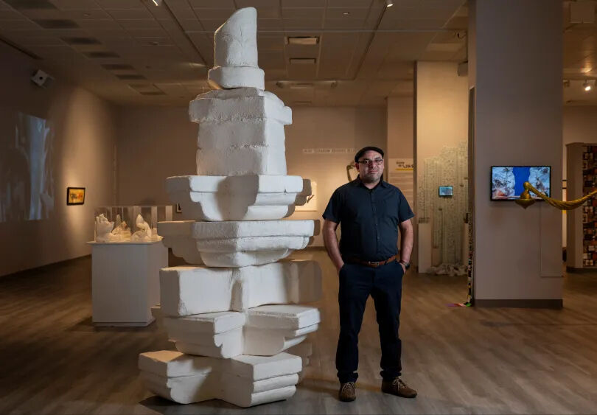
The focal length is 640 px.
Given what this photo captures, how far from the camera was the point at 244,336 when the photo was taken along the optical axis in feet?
15.1

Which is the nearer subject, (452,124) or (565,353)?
(565,353)

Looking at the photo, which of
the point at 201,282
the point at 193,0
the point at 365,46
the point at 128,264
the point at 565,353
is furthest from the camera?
the point at 365,46

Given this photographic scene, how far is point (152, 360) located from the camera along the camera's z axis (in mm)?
4512

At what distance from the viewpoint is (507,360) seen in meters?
5.66

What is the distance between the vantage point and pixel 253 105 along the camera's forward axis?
4594mm

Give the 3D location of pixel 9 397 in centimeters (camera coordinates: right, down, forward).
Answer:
(-205, 135, 457)

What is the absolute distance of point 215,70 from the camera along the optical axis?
15.5 ft

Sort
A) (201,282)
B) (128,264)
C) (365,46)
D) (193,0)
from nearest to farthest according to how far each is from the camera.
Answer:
(201,282) < (128,264) < (193,0) < (365,46)

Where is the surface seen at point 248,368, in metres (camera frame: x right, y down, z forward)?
(-0.34, 1.08, 4.30)

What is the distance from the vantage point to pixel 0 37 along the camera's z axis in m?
11.0

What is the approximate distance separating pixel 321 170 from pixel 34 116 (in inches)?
327

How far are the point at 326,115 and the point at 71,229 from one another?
7.83 m

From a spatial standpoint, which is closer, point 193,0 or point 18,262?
point 193,0

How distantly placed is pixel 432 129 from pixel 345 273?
8549 mm

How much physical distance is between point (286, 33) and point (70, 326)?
587 cm

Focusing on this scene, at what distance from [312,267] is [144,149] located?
49.1 feet

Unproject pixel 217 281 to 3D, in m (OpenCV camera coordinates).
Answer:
(-0.57, 0.53, 4.54)

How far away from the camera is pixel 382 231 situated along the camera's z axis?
4430mm

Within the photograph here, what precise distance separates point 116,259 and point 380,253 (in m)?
3.99

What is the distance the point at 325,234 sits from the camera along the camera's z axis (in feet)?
14.9

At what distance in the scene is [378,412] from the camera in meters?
4.21

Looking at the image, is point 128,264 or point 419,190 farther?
point 419,190
